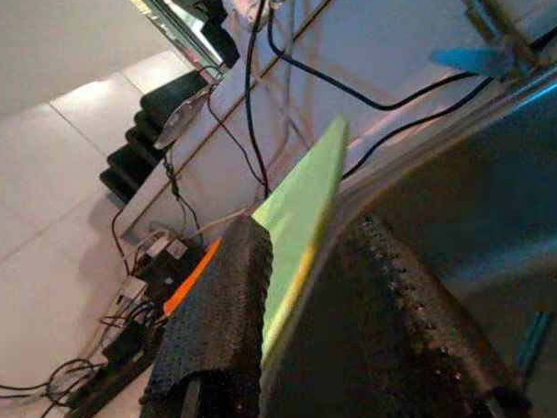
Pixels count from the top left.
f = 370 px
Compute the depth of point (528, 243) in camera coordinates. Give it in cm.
about 39.8 cm

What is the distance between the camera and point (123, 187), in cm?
about 91.3 cm

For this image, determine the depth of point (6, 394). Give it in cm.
about 71.9 cm

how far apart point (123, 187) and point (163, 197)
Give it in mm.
about 175 mm

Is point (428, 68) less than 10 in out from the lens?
no

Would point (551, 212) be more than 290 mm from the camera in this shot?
yes

